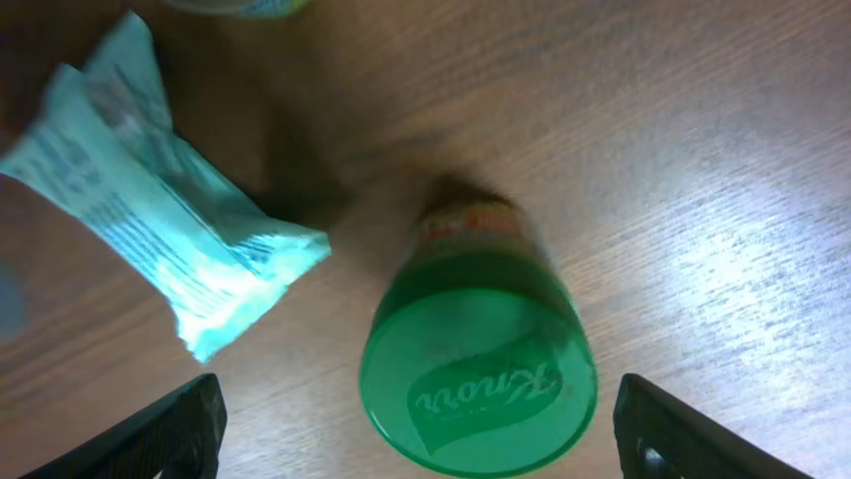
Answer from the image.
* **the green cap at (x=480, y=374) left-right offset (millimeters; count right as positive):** 16
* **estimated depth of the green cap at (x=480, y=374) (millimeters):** 117
